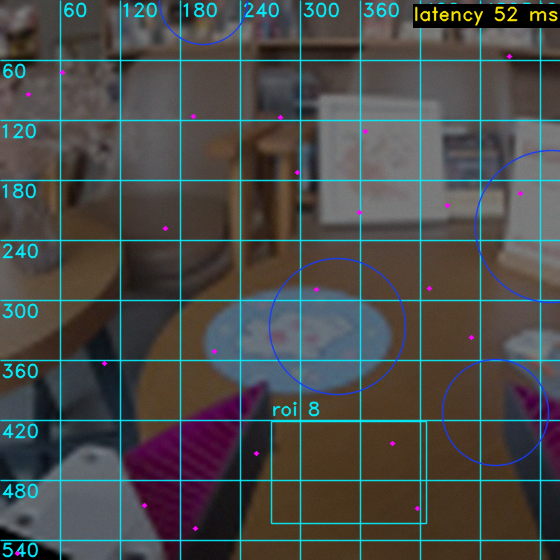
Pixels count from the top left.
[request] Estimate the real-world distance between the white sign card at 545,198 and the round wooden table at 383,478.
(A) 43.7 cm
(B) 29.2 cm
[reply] A
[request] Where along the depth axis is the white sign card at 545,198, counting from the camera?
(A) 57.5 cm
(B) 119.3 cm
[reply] A
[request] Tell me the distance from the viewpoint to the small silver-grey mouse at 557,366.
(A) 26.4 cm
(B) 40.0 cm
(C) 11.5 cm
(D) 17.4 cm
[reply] B
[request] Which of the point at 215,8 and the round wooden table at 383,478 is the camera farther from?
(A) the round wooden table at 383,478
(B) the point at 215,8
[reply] B
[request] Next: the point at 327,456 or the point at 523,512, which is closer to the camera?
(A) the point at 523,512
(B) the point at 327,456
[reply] A
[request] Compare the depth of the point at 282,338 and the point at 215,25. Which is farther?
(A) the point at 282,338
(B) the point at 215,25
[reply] B
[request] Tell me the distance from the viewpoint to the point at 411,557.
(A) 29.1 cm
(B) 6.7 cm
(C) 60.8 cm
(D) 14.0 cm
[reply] A
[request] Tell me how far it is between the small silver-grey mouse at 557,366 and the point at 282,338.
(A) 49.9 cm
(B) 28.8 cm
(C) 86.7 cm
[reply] B
